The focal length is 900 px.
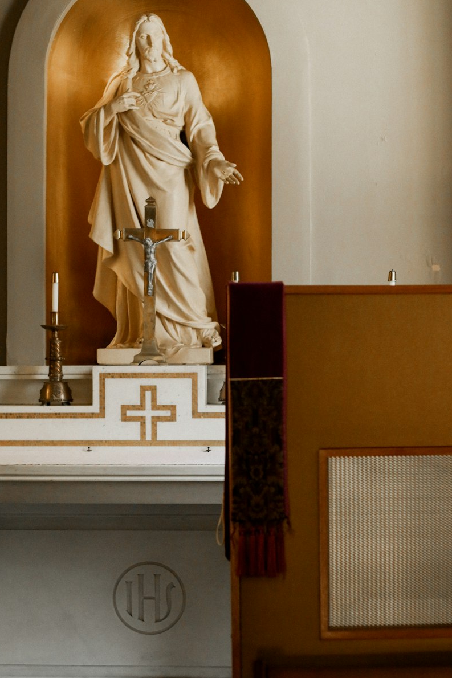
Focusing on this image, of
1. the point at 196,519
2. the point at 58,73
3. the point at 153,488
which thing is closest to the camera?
the point at 153,488

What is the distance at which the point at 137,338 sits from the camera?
4038mm

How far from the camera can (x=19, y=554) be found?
3792mm

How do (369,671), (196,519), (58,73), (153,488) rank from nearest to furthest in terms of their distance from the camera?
(369,671) → (153,488) → (196,519) → (58,73)

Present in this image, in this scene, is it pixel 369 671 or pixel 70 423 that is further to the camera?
pixel 70 423

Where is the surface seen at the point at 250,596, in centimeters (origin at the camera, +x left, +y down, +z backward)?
(-6, 62, -216)

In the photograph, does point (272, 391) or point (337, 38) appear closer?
point (272, 391)

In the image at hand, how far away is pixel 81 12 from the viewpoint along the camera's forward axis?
15.0 feet

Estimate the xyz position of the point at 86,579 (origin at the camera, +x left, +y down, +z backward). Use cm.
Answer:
(59, 102, -378)

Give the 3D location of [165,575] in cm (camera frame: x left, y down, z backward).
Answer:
(26, 100, -379)

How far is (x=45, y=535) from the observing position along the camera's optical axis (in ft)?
12.4

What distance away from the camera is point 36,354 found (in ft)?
13.8

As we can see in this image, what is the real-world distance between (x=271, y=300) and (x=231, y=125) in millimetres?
2664

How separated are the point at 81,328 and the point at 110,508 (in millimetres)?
1104

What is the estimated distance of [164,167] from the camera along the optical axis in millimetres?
4068

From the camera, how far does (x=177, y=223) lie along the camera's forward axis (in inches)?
160

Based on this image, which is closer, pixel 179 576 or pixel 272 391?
pixel 272 391

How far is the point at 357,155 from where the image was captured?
4361mm

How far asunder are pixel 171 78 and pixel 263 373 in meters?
2.39

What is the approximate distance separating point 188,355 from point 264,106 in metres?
1.50

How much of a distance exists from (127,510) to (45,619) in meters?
0.59

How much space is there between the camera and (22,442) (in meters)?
3.27

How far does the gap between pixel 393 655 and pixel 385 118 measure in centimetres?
288
